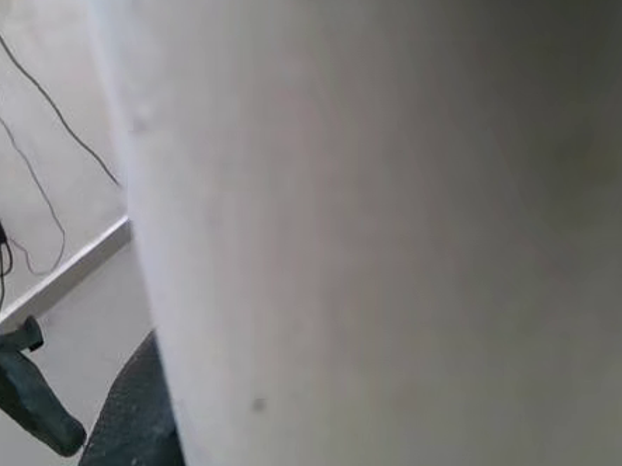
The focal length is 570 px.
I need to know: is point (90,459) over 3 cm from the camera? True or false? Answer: True.
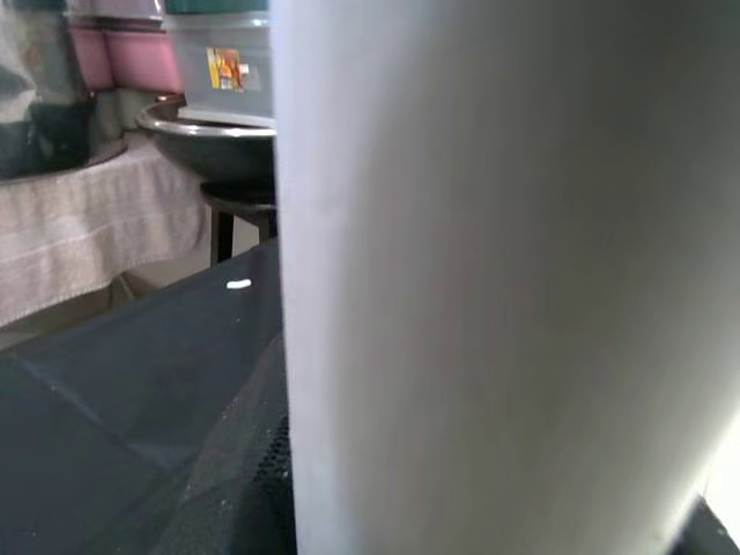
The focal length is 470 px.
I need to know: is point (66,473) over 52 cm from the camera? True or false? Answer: False.
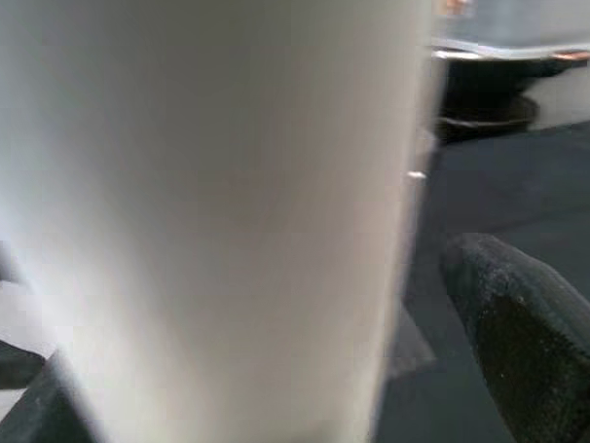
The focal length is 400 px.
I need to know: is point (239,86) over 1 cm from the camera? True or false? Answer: True.
